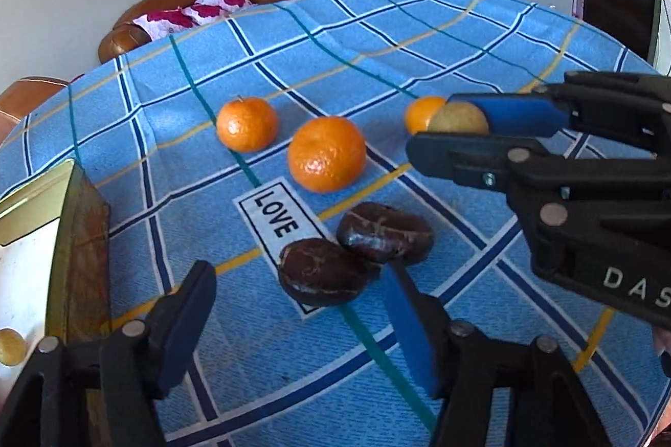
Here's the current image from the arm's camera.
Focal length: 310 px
Would the dark brown fruit at (378, 232) go between two walls 6 cm apart?
A) Yes
B) No
A) Yes
Would the orange at (327, 152) go between two walls 7 cm apart?
A) No
B) Yes
B) Yes
what's the real distance the dark brown fruit at (378, 232) to the orange at (327, 152)
A) 6.3 cm
B) 12.8 cm
C) 3.1 cm
A) 6.3 cm
